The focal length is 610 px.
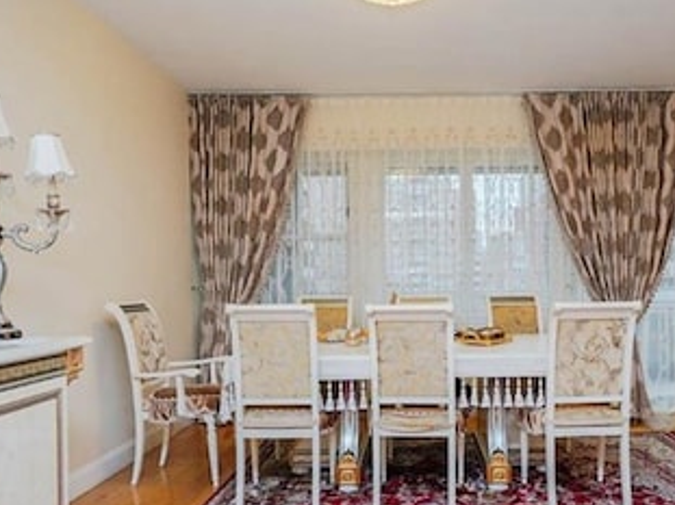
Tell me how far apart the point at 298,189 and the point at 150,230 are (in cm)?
119

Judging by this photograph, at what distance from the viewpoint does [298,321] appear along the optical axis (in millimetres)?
2769

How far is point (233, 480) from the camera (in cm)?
341

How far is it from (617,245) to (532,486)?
2.23 metres

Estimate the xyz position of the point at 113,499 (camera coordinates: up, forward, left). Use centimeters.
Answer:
(-124, 315, 109)

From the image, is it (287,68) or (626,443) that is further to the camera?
(287,68)

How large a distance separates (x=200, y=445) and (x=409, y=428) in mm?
1945

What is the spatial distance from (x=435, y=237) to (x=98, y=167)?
239 cm

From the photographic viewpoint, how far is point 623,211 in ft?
14.7

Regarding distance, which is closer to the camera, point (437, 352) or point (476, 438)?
point (437, 352)

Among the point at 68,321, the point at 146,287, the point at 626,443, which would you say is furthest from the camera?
the point at 146,287

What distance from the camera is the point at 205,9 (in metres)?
3.44

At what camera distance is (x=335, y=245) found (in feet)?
16.0

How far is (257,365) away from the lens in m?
2.84

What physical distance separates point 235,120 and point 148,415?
245 centimetres

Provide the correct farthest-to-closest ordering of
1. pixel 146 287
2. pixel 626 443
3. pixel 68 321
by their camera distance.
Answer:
pixel 146 287, pixel 68 321, pixel 626 443

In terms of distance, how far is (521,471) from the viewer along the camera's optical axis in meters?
3.17

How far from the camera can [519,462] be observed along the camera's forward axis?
3.37 meters

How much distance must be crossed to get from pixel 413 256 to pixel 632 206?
1.73 m

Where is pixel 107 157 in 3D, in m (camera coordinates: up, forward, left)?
(0.53, 3.74, 1.28)

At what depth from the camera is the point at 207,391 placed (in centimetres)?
363

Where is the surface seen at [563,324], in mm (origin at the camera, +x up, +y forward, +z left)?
(-320, 2602, -1007)

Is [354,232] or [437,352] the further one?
[354,232]
